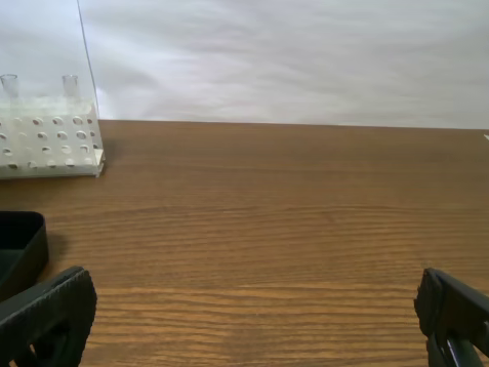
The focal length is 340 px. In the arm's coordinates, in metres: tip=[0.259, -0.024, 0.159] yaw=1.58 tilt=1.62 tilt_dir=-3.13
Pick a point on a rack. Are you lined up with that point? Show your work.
Rack: at (16, 141)
Spot straight below the gripper: below the picture
Gap right in the picture ≈ -0.306 m
Gap up in the picture ≈ 0.287 m
Picture right, in the arm's axes = (cos(yaw), sin(yaw)) = (cos(1.58), sin(1.58)) = (-0.009, 1.000)
Picture up, in the arm's axes = (-sin(yaw), cos(yaw)) = (-1.000, -0.009)
Move = gap right × picture right + gap up × picture up = -0.306 × (-0.009, 1.000) + 0.287 × (-1.000, -0.009) = (-0.284, -0.309) m
Target = tip + move = (0.259, -0.024) + (-0.284, -0.309) = (-0.025, -0.333) m
Distance to move = √((-0.284)² + (-0.309)²) = 0.420 m
Lined up (within 0.02 m)? 0.420 ≥ 0.02, so no
